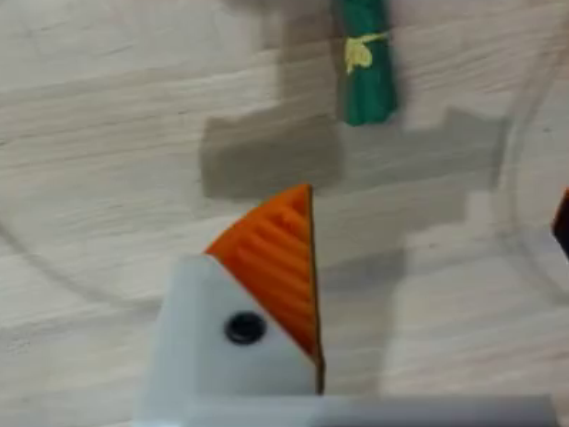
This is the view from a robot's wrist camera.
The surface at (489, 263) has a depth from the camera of 332mm.
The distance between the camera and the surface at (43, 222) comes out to 305mm.
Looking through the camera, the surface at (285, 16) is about 294mm away.
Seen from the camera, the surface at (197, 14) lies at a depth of 291mm.
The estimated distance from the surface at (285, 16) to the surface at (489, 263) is 199mm.
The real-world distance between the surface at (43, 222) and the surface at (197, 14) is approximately 146mm.
